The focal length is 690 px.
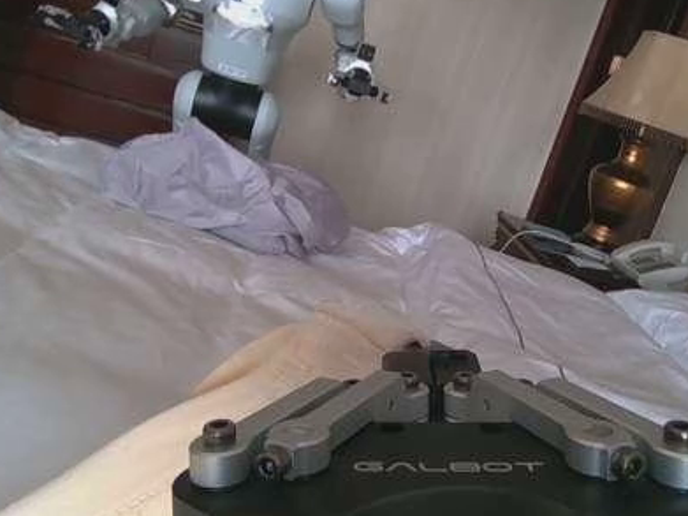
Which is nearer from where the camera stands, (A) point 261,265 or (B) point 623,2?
(A) point 261,265

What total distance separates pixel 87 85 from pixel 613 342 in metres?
2.470

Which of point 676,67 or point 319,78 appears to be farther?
point 319,78

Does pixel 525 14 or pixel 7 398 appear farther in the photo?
pixel 525 14

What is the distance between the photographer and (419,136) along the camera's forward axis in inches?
137.52

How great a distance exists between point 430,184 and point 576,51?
100.9 cm

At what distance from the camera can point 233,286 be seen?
105.3 cm

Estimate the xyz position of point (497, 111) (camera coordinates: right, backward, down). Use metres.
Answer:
(0.791, -3.464, -0.754)

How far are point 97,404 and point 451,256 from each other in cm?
79.4

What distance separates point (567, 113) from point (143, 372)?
3169mm

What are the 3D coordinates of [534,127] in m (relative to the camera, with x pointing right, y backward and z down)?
(0.991, -3.491, -0.679)

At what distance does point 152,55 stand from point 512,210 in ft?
6.437

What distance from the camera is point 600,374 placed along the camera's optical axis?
978 millimetres

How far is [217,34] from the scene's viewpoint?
1680 mm

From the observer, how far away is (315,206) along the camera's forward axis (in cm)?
128.9

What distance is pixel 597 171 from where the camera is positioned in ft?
7.468

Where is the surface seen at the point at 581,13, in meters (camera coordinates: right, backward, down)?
(1.200, -3.314, -1.235)

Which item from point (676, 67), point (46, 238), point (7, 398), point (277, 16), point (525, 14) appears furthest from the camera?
point (525, 14)

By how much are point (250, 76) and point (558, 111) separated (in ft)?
7.249

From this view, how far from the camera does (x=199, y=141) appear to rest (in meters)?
1.315

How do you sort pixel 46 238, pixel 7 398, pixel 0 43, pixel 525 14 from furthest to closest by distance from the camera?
pixel 525 14 > pixel 0 43 > pixel 46 238 > pixel 7 398

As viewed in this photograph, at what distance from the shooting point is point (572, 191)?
3.446 m

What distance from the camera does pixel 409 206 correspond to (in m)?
3.604
